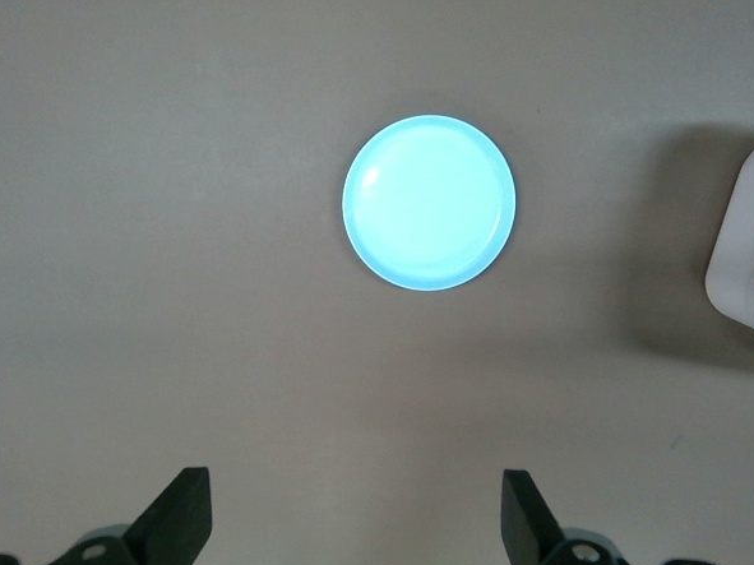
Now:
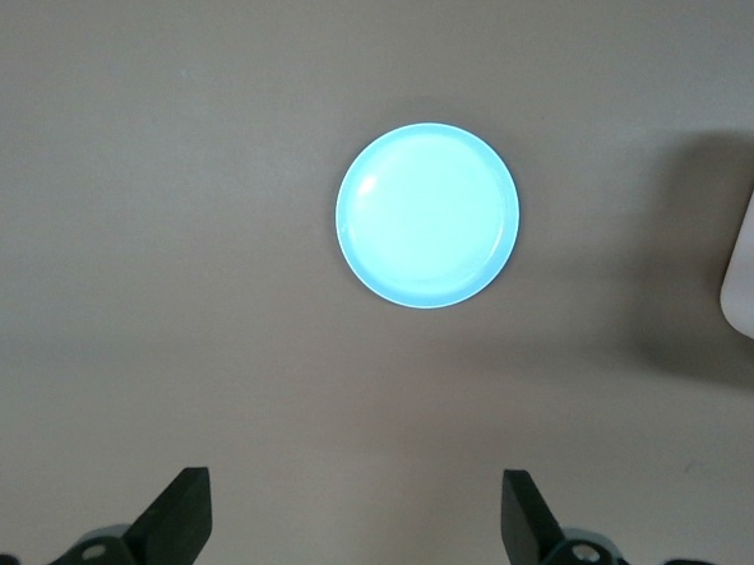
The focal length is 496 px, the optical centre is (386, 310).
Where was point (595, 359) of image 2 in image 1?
[587, 339]
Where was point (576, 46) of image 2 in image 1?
[570, 42]
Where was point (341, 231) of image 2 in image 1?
[347, 217]
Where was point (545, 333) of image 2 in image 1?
[540, 315]
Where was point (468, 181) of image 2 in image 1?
[468, 170]
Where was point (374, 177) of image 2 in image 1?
[379, 167]
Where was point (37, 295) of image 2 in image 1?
[58, 278]
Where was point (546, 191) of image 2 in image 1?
[542, 180]
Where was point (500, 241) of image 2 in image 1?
[498, 227]
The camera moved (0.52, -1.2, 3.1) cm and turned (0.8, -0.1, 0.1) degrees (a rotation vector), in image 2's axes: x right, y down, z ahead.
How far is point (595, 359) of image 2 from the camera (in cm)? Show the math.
In image 1: (587, 339)
Lens distortion: small
With the camera's turn undone = (587, 339) rotated by (-0.8, 0.1, -0.1) degrees = (588, 346)
Parallax in y = 346 - 359 = -13 px
Pixels from centre = 346 - 310 = 36 px
Depth = (focal length * move down - pixels from centre * move ahead) / parallax = (496 * (-1.2) - 36 * 3.1) / (-13) = (-595.2 - 111.6) / (-13) = -706.8 / (-13) = 54.4 cm
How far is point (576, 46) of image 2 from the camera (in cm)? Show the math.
In image 1: (570, 42)
Lens distortion: small
With the camera's turn undone = (570, 42) rotated by (-0.8, 0.1, -0.1) degrees = (569, 50)
Parallax in x = 569 - 576 = -7 px, too small to triangulate
Estimated depth ~ 47.8 cm
